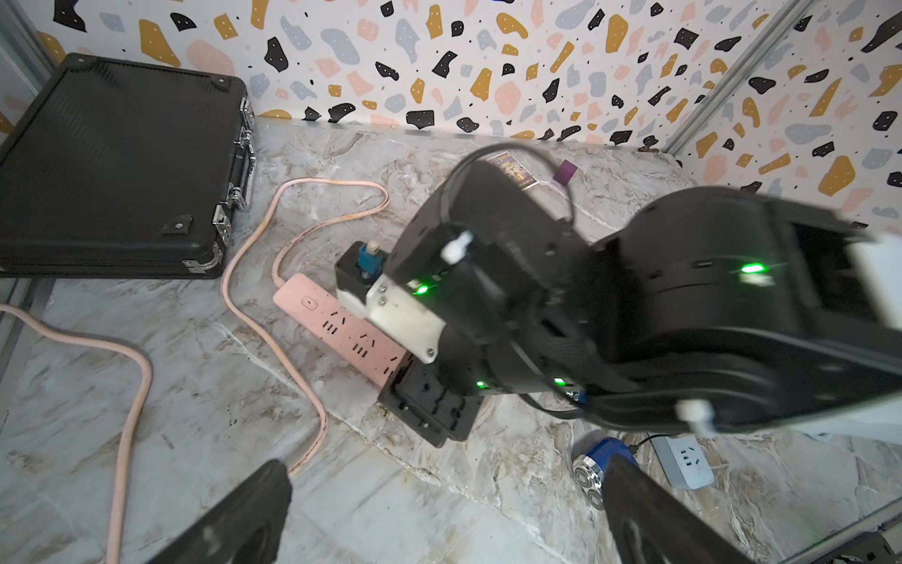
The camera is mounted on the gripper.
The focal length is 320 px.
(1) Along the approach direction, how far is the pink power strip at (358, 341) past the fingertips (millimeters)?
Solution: 223 millimeters
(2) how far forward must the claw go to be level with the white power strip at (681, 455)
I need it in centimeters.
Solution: 19.0 centimeters
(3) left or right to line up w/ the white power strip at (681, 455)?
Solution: right
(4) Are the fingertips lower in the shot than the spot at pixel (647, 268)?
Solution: yes
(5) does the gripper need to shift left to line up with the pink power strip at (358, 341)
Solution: yes
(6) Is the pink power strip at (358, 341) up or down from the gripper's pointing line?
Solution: down
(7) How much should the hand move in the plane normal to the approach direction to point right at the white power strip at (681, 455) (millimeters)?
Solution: 280 millimeters right and 241 millimeters down
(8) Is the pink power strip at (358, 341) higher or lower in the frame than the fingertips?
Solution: higher
